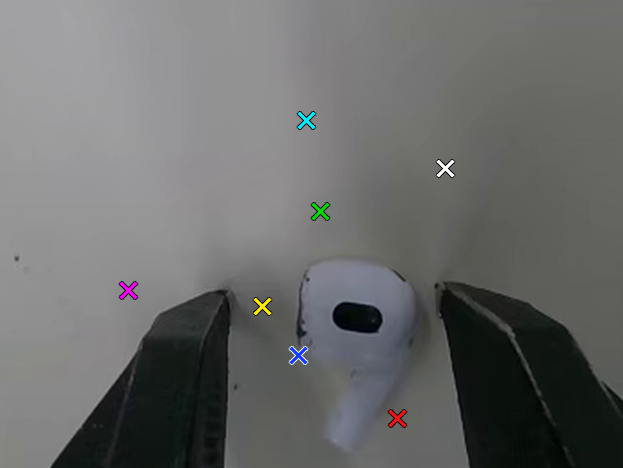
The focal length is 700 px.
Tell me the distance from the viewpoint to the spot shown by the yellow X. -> 4.0 inches
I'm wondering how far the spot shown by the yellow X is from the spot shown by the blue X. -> 0.4 inches
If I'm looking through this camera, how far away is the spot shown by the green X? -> 3.8 inches
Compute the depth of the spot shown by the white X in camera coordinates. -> 3.7 inches
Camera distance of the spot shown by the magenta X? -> 4.0 inches
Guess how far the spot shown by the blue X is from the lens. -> 4.1 inches
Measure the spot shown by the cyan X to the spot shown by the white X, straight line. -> 0.8 inches
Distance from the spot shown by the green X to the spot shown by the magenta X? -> 1.2 inches
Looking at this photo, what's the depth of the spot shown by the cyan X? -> 3.6 inches
